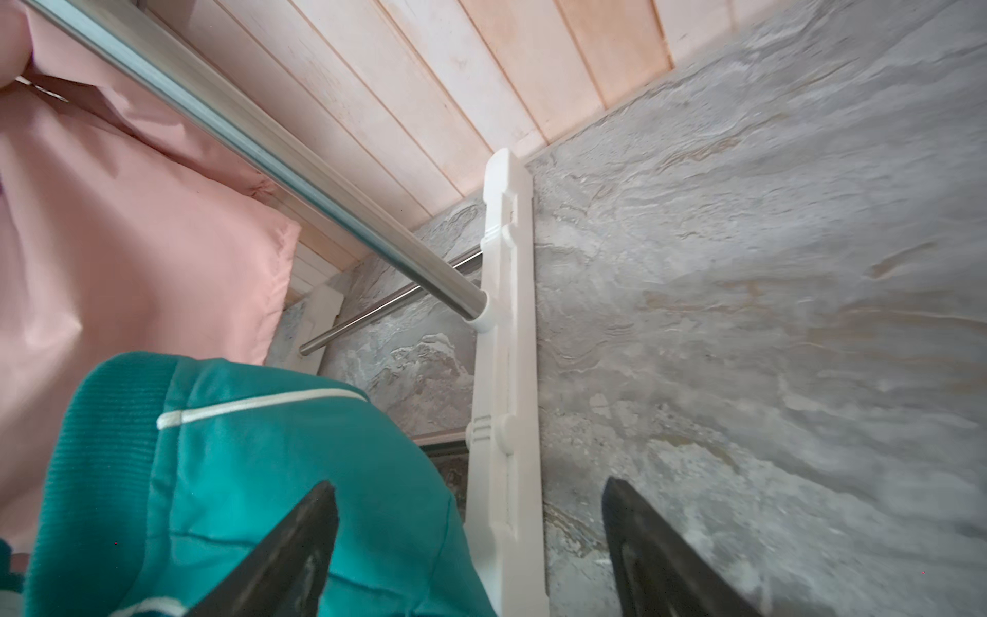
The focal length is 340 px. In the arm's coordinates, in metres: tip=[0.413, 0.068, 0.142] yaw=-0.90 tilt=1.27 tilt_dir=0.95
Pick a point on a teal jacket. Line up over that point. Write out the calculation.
Teal jacket: pixel (197, 446)
Spot straight below the gripper: (646, 552)
Error right in the picture ≈ -0.078 m
Error up in the picture ≈ 0.017 m
Picture right, in the arm's axes = (cos(yaw), sin(yaw)) = (cos(-0.90), sin(-0.90)) = (0.622, -0.783)
Picture up, in the arm's axes = (-sin(yaw), cos(yaw)) = (0.783, 0.622)
Move = error right · picture right + error up · picture up = -0.078 · (0.622, -0.783) + 0.017 · (0.783, 0.622) = (-0.035, 0.072) m
New position = tip + move = (0.413, 0.068) + (-0.035, 0.072) = (0.378, 0.140) m
Length of the move = √((-0.035)² + 0.072²) = 0.080 m
Already lined up (within 0.02 m)? 0.080 ≥ 0.02, so no
